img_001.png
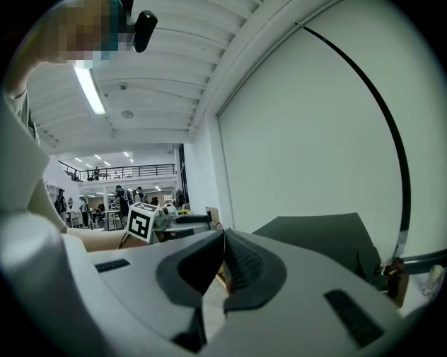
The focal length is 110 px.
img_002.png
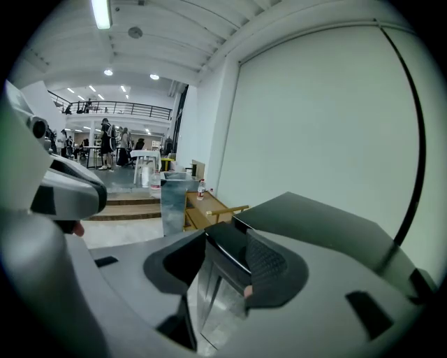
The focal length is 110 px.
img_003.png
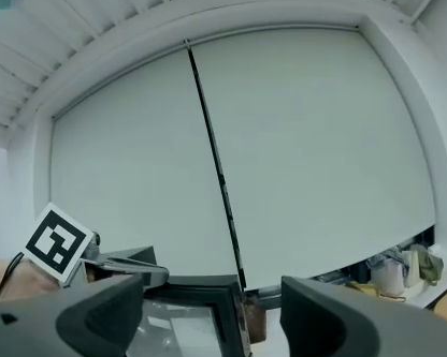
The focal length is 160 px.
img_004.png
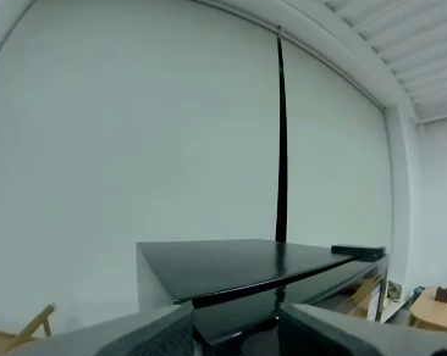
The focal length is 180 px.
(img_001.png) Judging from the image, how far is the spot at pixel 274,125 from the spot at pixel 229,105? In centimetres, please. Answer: 94
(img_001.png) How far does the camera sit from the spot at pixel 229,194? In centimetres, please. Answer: 160
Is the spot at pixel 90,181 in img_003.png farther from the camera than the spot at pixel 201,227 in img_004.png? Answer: Yes.
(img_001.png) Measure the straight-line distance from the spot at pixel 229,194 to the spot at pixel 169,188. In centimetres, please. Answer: 552
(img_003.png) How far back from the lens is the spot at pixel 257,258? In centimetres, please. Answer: 90
